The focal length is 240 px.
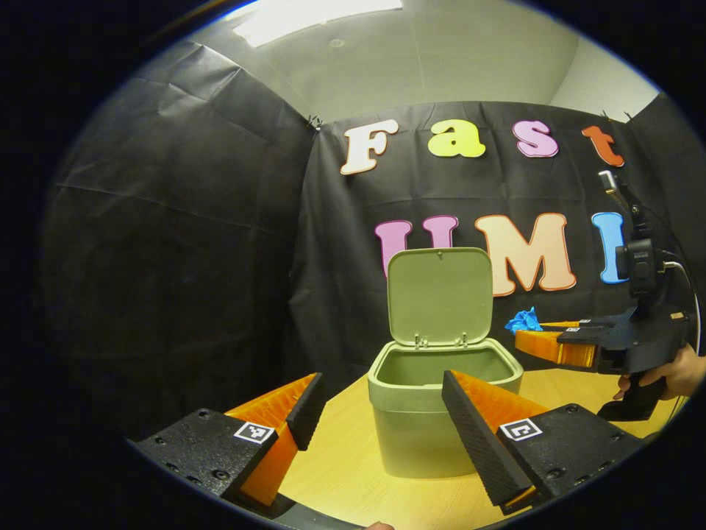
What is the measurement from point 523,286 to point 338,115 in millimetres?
1288

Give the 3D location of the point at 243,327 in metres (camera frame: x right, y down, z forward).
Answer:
(-0.348, 0.215, 0.658)

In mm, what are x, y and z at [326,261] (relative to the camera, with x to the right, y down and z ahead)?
(-112, -16, 964)

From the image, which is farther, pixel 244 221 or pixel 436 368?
pixel 244 221

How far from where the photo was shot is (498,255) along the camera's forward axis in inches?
25.37

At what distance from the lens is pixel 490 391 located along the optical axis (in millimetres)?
95

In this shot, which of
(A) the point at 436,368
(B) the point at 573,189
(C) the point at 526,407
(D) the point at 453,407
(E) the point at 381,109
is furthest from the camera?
(E) the point at 381,109

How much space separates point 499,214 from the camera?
650mm

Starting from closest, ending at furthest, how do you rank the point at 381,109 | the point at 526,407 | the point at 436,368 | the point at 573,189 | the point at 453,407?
the point at 526,407 → the point at 453,407 → the point at 436,368 → the point at 573,189 → the point at 381,109

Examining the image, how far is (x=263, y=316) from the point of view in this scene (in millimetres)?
753

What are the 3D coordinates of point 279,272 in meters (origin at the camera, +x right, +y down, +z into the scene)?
(-0.273, 0.031, 0.845)

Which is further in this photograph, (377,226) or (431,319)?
(377,226)

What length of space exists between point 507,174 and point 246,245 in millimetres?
920

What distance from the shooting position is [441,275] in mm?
375

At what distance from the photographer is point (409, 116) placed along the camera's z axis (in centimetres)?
81.9

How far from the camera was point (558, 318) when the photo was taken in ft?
1.764

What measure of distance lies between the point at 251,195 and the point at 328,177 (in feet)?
1.290

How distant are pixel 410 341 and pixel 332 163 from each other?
88.9cm

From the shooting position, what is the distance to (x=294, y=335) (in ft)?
3.008

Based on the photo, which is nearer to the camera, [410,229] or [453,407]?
[453,407]

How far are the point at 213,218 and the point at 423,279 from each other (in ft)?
1.840

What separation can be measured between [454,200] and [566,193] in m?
0.440

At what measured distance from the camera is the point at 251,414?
0.084 meters
